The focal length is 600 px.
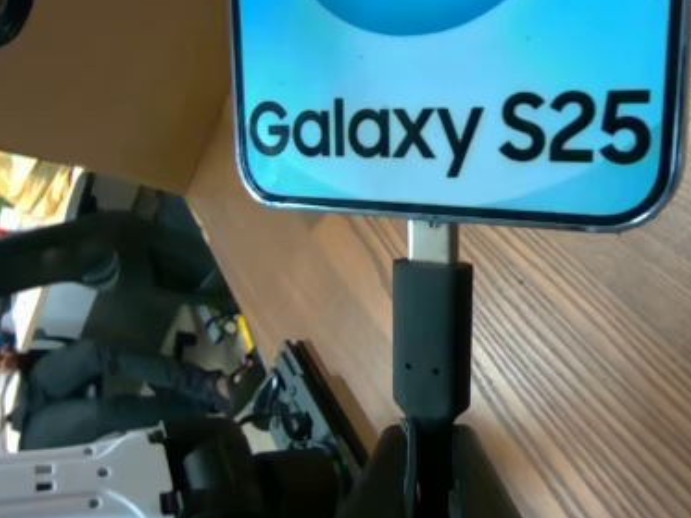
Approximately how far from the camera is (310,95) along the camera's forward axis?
0.088 m

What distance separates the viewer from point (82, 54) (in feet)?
2.452

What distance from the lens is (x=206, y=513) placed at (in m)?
0.377

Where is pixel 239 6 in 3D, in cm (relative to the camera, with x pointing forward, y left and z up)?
(9.3, 1.6, 3.9)

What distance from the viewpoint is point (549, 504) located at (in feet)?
1.159

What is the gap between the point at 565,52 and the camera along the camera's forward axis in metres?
0.067

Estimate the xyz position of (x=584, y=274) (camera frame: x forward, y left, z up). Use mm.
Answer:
(352, -147, -10)

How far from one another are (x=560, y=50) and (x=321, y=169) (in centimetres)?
3.8

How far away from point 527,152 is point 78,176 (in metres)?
1.898

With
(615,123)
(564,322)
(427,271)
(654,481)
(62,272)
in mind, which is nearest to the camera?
(615,123)

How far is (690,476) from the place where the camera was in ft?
0.942

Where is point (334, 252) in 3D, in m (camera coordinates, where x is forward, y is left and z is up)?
(0.580, 0.008, 0.007)

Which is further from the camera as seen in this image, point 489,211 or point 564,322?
point 564,322

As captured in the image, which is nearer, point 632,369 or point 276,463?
point 632,369

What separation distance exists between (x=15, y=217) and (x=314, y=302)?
73.54 inches

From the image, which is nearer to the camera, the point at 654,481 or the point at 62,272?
the point at 654,481

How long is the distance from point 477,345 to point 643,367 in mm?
125

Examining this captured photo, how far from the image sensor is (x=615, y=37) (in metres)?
0.064

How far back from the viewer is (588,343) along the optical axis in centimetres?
34.5

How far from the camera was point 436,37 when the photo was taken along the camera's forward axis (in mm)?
75

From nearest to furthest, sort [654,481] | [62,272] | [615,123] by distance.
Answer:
[615,123], [654,481], [62,272]

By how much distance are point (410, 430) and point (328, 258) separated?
496mm

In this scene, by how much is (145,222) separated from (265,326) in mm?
972
